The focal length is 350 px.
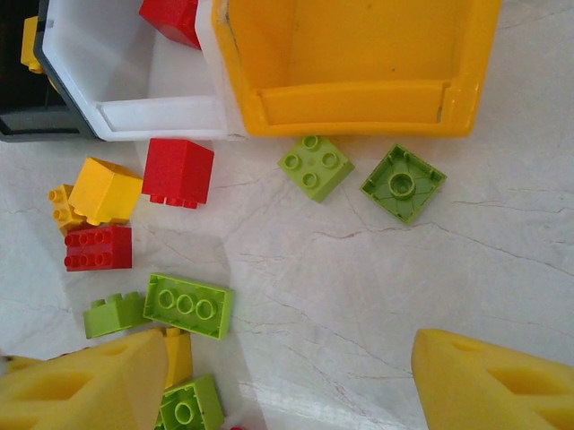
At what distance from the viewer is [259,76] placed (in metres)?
0.19

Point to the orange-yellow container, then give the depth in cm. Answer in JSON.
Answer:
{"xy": [350, 107], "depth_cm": 17.8}

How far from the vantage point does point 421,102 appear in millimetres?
165

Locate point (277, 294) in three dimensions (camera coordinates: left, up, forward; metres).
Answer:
(0.003, -0.050, 0.226)

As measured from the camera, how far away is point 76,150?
0.31 m

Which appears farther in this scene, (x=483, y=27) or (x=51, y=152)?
(x=51, y=152)

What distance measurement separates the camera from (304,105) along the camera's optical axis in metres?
0.18

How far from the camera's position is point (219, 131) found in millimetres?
214

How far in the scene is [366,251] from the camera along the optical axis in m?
0.21

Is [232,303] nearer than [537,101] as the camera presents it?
No

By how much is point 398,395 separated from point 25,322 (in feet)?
1.04

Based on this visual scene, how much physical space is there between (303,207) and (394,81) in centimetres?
9.2

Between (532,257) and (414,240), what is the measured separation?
5.7cm

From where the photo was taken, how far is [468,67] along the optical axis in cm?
14.7

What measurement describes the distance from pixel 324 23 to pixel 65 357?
0.23 meters

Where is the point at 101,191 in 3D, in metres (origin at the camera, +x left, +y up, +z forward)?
(0.128, 0.018, 0.248)

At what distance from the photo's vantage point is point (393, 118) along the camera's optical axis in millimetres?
174

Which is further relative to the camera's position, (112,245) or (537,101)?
(112,245)
